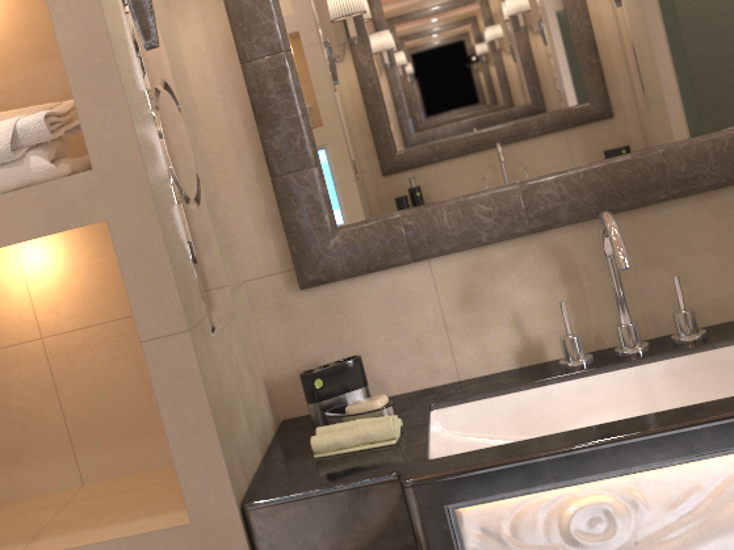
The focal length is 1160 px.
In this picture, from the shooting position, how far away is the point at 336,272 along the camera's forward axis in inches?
86.3

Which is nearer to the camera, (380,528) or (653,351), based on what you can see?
(380,528)

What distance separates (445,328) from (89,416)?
69cm

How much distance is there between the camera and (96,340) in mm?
2151

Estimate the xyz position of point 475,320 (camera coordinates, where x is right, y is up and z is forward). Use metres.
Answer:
(0.20, -0.09, 2.23)

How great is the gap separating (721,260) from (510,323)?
391 mm

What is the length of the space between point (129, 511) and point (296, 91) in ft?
2.67

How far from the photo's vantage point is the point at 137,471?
85.9 inches

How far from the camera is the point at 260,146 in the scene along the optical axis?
2.20 m

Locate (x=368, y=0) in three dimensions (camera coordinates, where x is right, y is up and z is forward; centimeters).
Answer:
(0, 50, 213)

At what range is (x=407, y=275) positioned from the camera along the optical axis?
222cm

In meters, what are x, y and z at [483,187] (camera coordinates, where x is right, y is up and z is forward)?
(0.21, 0.16, 2.17)

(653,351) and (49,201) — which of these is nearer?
(49,201)

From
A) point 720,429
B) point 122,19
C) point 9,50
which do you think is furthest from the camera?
point 9,50

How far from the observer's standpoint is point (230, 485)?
1.78 meters

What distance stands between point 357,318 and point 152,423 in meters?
0.44

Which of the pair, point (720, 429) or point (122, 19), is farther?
point (122, 19)

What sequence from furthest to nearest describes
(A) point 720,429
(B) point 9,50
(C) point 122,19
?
(B) point 9,50, (C) point 122,19, (A) point 720,429

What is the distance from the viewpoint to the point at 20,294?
7.04 ft

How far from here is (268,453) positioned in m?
2.05

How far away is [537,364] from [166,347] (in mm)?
780

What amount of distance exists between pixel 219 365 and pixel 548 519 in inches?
22.2

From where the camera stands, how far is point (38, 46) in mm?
2076
